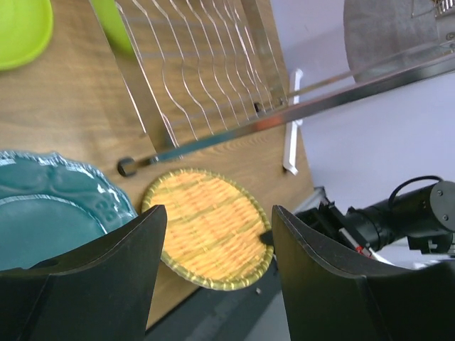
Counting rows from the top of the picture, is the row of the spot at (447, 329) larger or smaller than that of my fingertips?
Larger

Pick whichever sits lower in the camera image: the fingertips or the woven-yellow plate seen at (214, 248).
The woven-yellow plate seen at (214, 248)

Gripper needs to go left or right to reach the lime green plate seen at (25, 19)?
Left

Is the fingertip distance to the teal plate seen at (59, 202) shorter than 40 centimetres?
Yep

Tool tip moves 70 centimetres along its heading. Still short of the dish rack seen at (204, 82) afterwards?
Nope

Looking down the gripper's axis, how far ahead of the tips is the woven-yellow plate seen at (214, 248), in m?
0.071 metres

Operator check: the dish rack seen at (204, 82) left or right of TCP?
Left

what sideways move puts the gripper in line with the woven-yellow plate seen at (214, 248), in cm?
Left: 1.3 centimetres

